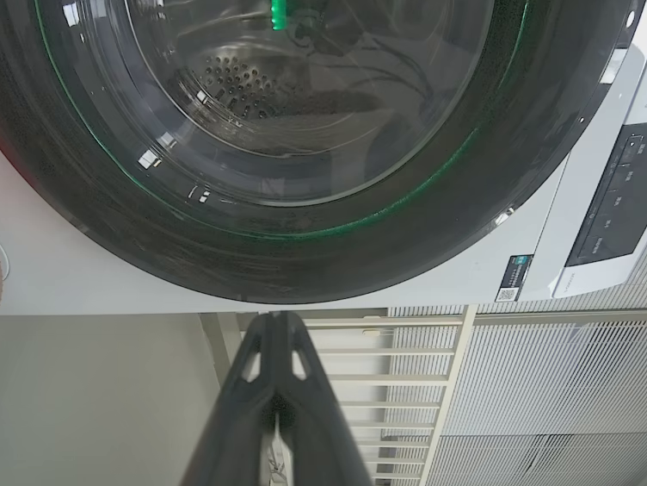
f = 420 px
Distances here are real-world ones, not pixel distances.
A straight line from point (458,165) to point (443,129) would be 32 mm long.
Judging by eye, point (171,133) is 382 mm from the camera.
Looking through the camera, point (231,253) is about 404 mm away.
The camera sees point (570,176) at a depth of 438 mm.
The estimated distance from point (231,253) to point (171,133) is 125 mm.
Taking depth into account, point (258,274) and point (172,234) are 92 mm apart.
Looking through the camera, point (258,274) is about 405 mm away.
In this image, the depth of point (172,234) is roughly 392 mm.
